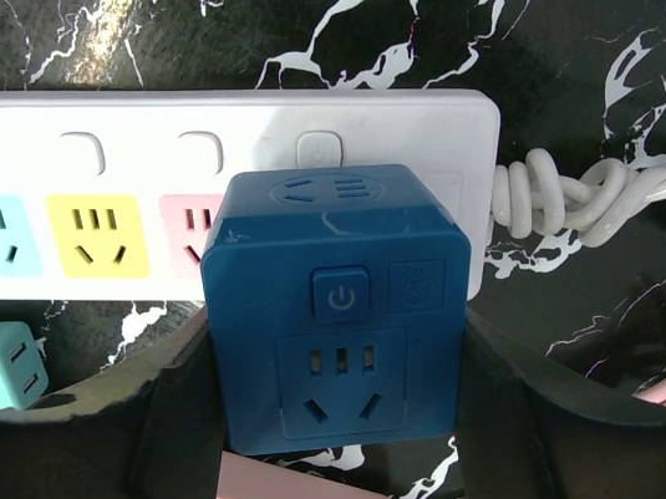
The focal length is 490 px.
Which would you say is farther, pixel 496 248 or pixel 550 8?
pixel 496 248

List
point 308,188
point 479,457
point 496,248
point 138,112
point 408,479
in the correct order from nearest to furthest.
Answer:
point 479,457 < point 308,188 < point 138,112 < point 496,248 < point 408,479

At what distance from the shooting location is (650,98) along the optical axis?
18.3 centimetres

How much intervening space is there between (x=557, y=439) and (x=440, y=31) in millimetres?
153

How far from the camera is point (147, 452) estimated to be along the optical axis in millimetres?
79

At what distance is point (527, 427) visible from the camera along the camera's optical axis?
7.7 cm

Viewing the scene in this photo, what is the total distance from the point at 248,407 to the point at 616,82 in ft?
0.576

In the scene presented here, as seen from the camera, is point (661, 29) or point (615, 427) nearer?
point (615, 427)

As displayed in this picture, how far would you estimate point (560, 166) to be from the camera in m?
0.195

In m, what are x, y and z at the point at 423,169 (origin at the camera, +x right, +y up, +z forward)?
(0.031, 0.027, 0.166)

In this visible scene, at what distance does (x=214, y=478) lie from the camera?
0.118m

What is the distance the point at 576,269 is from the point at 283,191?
15.0cm

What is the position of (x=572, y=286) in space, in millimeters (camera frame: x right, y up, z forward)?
(109, -17, 218)

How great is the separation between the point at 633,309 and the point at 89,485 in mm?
233

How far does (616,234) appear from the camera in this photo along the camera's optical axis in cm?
20.6

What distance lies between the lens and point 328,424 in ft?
0.392

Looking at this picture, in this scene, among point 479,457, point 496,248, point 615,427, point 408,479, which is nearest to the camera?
point 615,427

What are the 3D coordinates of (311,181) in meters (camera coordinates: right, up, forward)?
(-0.006, 0.020, 0.141)

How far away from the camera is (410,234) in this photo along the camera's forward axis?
10.4 cm

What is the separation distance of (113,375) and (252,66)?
0.132 metres

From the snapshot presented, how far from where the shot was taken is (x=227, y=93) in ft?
0.548

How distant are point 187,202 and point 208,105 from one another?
0.117ft

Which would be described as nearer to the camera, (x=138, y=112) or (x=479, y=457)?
(x=479, y=457)
